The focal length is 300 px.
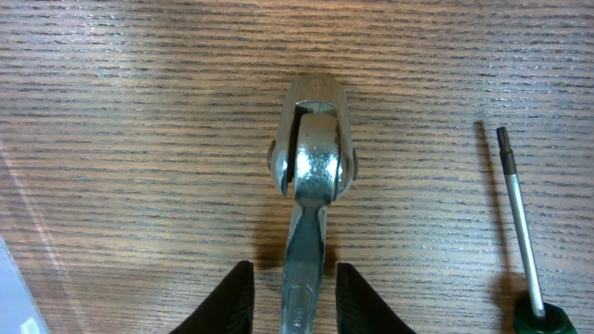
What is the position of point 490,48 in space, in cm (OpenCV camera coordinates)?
(5.0, -3.0, 7.6)

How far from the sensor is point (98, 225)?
99 mm

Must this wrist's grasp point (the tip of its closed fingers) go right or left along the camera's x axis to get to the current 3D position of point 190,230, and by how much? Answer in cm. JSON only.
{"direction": "left", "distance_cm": 3.4}

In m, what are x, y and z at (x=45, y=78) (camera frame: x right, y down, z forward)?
(-0.069, -0.024, 0.083)

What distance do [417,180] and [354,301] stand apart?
0.134ft

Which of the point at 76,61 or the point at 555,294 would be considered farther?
the point at 555,294

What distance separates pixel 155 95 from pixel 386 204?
75 mm

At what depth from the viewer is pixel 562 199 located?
90 mm

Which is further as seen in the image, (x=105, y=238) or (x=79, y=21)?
(x=105, y=238)

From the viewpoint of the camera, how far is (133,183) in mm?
93

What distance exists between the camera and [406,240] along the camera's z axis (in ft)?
0.317

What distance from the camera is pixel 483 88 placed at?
0.262ft

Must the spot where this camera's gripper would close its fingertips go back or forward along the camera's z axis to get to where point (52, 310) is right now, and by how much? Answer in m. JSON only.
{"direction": "forward", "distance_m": 0.018}

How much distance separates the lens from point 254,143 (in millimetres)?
88

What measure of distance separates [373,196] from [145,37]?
7.8cm

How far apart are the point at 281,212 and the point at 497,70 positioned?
2.81 inches

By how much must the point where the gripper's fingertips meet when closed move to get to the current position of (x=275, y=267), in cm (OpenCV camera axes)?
(-0.6, 0.0, 0.7)

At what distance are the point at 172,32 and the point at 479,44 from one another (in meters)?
0.079

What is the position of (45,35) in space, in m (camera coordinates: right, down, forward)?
(-0.066, -0.035, 0.079)

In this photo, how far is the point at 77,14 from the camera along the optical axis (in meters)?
0.077

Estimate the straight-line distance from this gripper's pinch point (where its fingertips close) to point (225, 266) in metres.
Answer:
0.024

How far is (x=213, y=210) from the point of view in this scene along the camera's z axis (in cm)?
9.5

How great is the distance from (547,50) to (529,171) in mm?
33

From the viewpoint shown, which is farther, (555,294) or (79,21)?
(555,294)

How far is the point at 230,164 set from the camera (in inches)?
3.56
